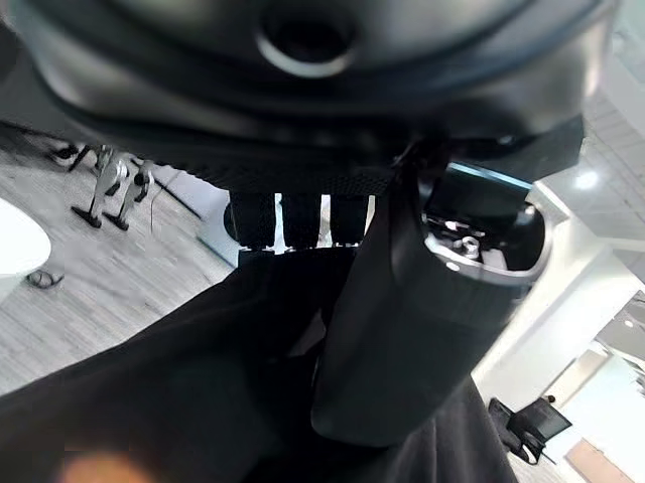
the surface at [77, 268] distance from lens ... 1.199 m.
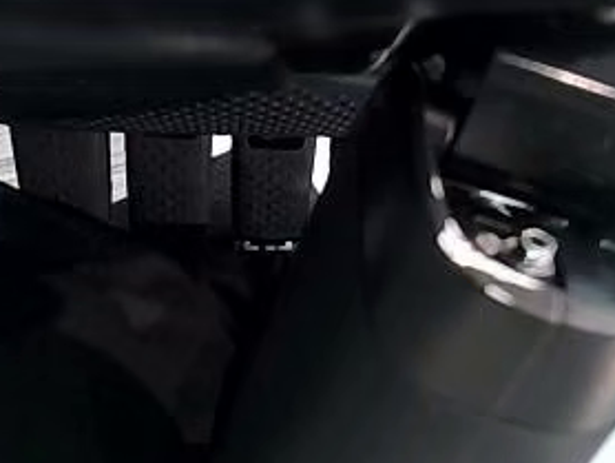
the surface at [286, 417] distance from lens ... 0.080 m.
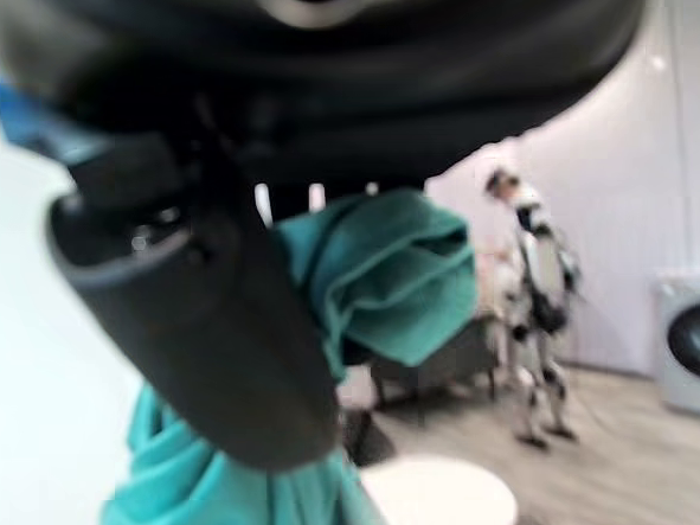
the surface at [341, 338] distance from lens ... 0.083 m.
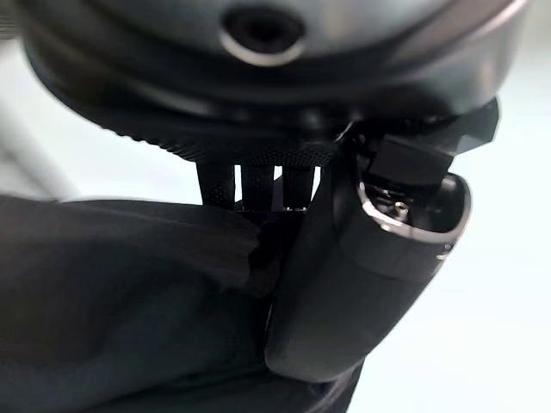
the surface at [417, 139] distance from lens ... 0.062 m.
